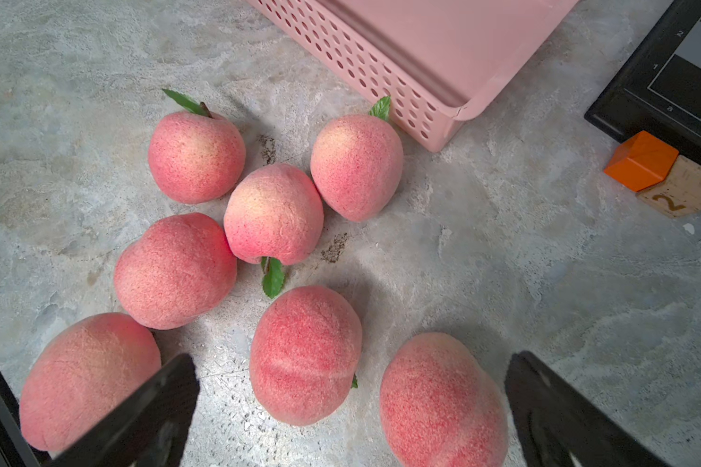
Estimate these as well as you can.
Would a gripper starting at the right edge of the image have more or less risk of hitting the orange cube seen at x=641, y=161 than one at the left edge? -> more
Of the two sideways gaps around the cork block seen at x=679, y=196, is the gap to the left border the larger one? -> yes
